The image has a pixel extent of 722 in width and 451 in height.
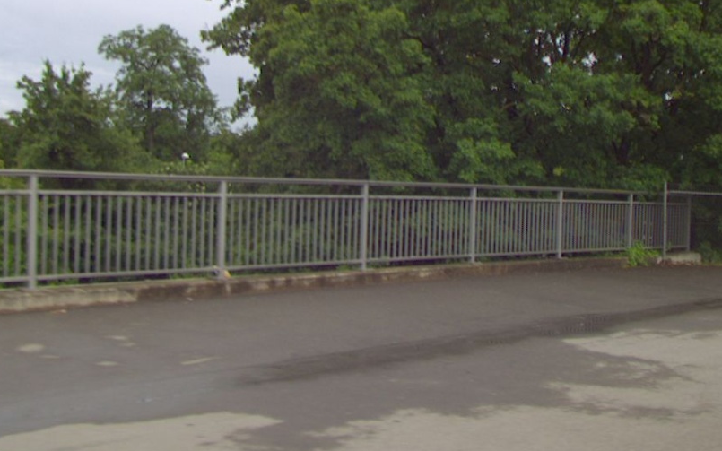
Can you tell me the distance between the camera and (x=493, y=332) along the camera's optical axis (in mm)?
8345

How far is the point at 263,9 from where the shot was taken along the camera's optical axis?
822 inches

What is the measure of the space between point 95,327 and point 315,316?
2.20 m

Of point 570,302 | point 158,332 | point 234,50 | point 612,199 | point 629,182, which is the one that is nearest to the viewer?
point 158,332

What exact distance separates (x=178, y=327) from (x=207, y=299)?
1.70 m

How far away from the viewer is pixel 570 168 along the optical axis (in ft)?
57.7

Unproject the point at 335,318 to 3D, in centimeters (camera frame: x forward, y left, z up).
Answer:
(879, 26, -88)

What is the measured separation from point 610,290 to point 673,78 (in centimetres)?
1037

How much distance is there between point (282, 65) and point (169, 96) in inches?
2019

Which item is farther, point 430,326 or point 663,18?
point 663,18

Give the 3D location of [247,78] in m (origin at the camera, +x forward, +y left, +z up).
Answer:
(23.00, 2.97, 3.70)

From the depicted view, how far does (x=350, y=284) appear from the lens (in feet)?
37.7

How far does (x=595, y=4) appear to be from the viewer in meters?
17.4

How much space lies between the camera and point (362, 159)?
16345mm

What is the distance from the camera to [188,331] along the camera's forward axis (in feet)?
25.3

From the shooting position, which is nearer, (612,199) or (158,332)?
(158,332)

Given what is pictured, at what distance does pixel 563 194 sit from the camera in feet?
60.2

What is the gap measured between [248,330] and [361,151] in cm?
877

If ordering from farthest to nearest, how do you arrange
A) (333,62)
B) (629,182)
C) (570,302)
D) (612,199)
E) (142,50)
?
(142,50), (612,199), (629,182), (333,62), (570,302)

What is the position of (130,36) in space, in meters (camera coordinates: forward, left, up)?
(70.72, 18.80, 14.83)

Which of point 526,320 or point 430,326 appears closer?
point 430,326

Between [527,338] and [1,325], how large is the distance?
4.66m

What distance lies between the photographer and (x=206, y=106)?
75.0 m
